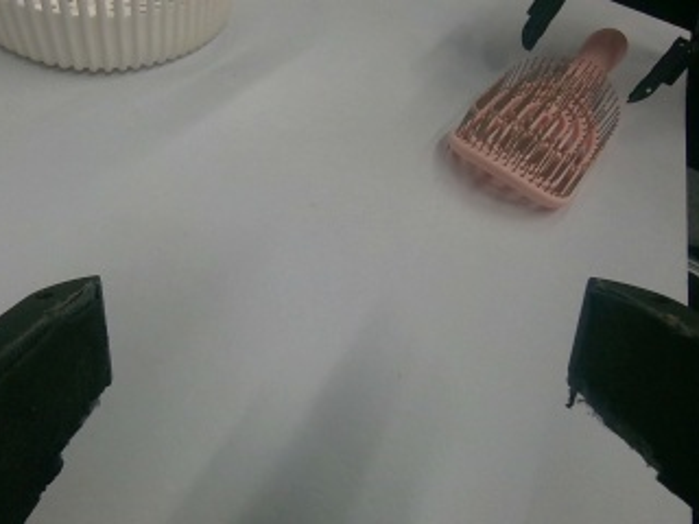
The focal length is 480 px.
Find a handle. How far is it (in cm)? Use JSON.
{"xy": [603, 49], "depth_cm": 32.1}
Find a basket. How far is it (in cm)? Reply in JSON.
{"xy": [86, 36], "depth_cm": 22.7}
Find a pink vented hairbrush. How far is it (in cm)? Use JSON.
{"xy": [536, 127], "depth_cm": 27.1}
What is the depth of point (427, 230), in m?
0.22
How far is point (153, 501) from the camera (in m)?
0.14
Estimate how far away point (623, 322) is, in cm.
7.9
